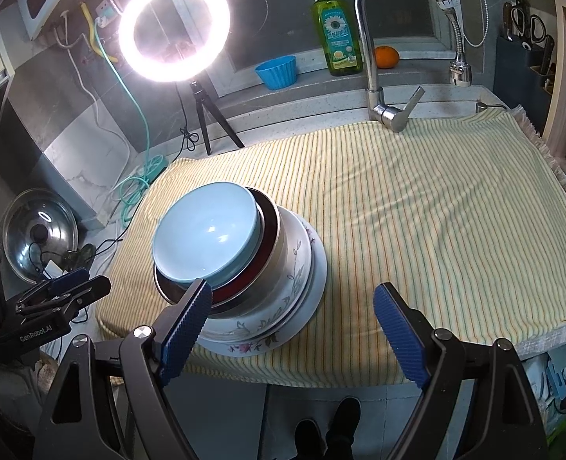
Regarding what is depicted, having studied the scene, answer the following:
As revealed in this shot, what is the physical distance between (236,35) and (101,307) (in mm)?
778

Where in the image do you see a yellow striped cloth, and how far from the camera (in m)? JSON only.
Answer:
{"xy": [427, 215], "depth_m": 0.276}

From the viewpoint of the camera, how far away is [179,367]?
7.3 centimetres

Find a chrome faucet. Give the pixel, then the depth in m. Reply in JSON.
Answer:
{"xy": [368, 50], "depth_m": 0.314}

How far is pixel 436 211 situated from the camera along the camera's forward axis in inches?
10.77

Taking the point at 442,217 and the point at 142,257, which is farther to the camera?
the point at 142,257

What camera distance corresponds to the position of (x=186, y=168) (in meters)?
0.550

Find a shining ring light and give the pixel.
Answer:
(174, 31)

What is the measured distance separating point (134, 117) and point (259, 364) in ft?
2.643

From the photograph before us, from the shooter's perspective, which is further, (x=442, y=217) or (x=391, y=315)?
(x=442, y=217)

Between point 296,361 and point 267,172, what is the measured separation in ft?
1.040

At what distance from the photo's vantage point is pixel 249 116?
60.5 centimetres

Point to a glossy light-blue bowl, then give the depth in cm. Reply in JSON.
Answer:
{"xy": [208, 234], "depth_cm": 21.3}

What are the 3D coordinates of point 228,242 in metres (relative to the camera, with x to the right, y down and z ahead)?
(-0.044, 0.010, 0.194)

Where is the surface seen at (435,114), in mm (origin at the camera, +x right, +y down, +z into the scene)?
(358, -268, 439)

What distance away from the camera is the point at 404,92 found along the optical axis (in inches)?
18.88

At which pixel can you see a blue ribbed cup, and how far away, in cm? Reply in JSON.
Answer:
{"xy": [276, 72], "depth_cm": 50.8}

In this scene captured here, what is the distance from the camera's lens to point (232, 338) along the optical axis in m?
0.223

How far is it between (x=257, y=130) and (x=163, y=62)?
1.038ft

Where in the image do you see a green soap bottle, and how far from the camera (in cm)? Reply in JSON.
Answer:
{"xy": [337, 35], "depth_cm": 41.1}

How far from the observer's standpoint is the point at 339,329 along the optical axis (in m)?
0.237

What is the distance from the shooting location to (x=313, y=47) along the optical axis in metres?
0.543

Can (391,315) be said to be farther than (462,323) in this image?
No
